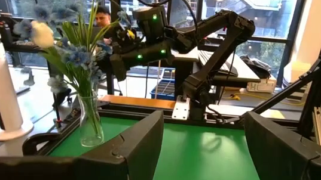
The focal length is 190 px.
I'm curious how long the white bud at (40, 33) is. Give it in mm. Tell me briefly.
Roughly 48 mm.
